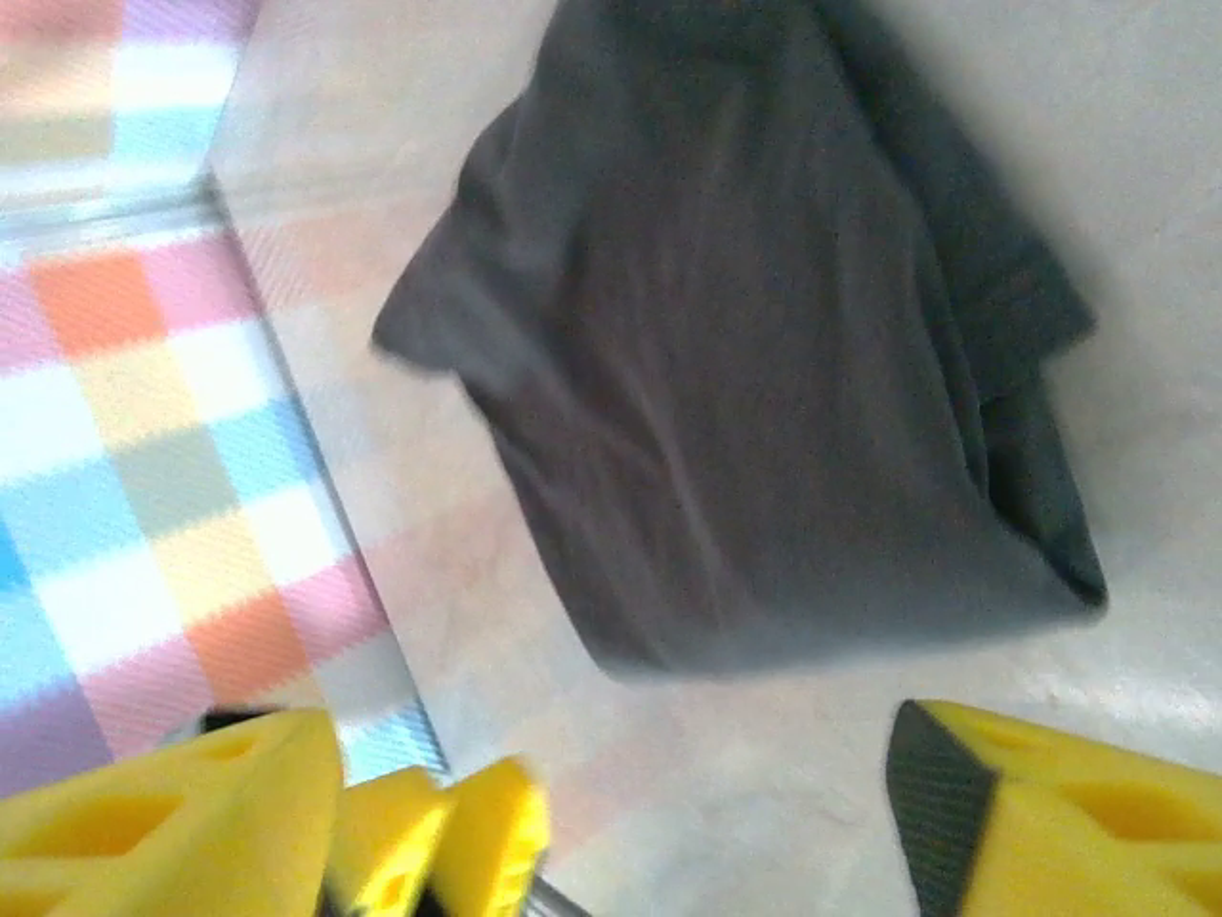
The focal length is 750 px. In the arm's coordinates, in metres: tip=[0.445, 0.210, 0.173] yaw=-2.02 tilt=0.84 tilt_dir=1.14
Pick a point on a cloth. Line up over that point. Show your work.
Cloth: pixel (745, 310)
Going straight down, the gripper lands at: (1090, 399)
Offset right in the picture ≈ -0.075 m
Offset up in the picture ≈ 0.017 m
Picture right, in the arm's axes = (cos(yaw), sin(yaw)) = (cos(-2.02), sin(-2.02)) = (-0.434, -0.901)
Picture up, in the arm's axes = (-sin(yaw), cos(yaw)) = (0.901, -0.434)
Move = offset right × picture right + offset up × picture up = -0.075 × (-0.434, -0.901) + 0.017 × (0.901, -0.434) = (0.048, 0.060) m
Goal = tip + move = (0.445, 0.210) + (0.048, 0.060) = (0.493, 0.270) m
Length of the move = √(0.048² + 0.060²) = 0.077 m
Lined up to begin with (within 0.02 m)? 0.077 ≥ 0.02, so no
